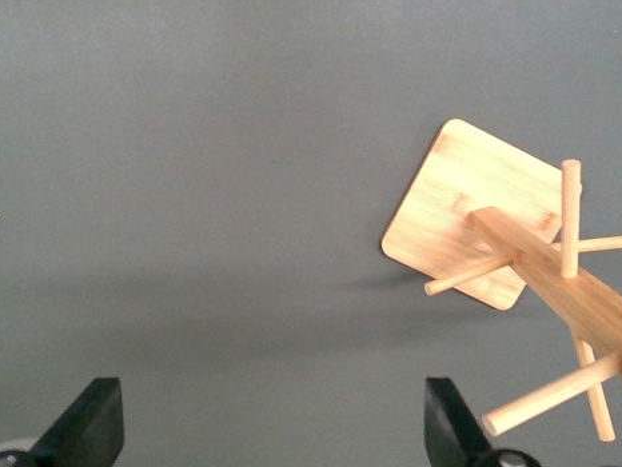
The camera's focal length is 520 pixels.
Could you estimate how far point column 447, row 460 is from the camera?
Roughly 13 centimeters.

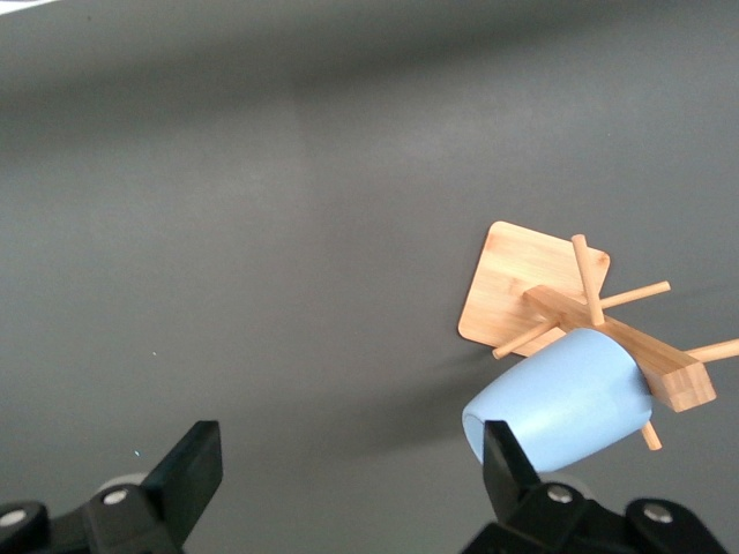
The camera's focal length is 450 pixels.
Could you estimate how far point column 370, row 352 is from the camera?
Roughly 62 centimeters.

